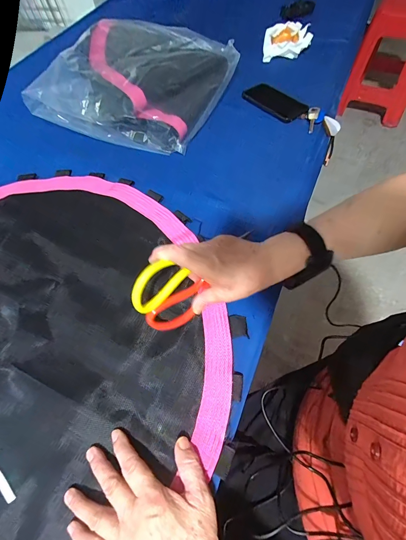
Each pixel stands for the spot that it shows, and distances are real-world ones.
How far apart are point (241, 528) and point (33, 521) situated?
25.1cm

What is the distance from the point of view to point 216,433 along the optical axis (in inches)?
13.65

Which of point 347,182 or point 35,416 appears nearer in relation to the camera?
point 35,416

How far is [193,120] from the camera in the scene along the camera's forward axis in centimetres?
63.5

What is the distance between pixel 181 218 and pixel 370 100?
1.810m

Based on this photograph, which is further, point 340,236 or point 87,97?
point 87,97

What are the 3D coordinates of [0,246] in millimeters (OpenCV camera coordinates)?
(-370, -43, 514)

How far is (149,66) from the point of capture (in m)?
0.638

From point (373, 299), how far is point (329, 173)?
672 mm

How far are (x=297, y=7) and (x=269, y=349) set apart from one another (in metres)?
1.200

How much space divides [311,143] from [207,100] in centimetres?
26.3

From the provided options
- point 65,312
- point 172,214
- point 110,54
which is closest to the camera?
point 65,312

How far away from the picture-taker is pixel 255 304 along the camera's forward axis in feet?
1.392

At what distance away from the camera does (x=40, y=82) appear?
62.8 centimetres

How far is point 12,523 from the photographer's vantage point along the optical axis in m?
0.320

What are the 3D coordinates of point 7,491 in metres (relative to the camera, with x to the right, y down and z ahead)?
(-0.232, 0.264, 0.334)

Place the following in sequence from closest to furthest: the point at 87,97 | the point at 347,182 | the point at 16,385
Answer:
1. the point at 16,385
2. the point at 87,97
3. the point at 347,182

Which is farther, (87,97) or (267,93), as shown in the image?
(267,93)

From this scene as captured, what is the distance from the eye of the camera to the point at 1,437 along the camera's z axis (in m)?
0.364

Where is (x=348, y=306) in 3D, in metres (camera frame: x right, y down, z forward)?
(0.613, 0.154, 1.185)

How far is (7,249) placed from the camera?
1.677 ft

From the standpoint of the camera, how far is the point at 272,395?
493mm

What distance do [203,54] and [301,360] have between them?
1002 millimetres
